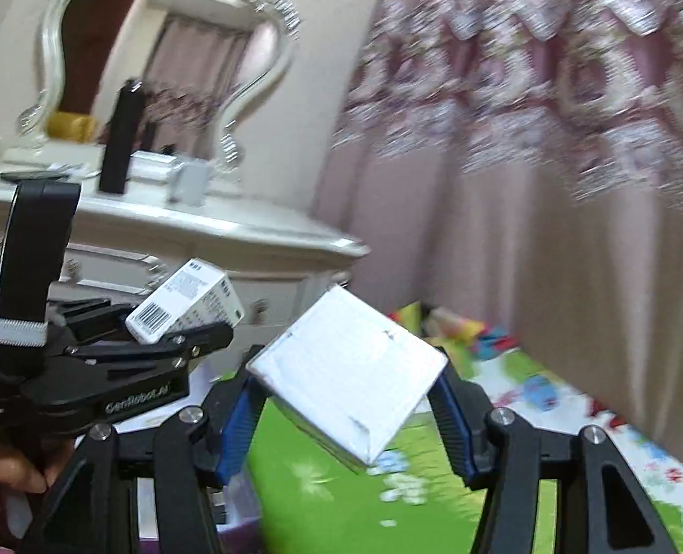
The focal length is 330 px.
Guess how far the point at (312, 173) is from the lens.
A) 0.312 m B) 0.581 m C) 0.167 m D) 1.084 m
D
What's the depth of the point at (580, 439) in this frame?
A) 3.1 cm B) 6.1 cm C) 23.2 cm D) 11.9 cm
B
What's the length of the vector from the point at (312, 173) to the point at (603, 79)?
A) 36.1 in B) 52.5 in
A
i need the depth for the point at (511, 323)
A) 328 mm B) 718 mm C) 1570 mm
B
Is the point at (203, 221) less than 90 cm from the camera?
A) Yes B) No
A
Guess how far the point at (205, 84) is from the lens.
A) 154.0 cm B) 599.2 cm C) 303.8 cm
C
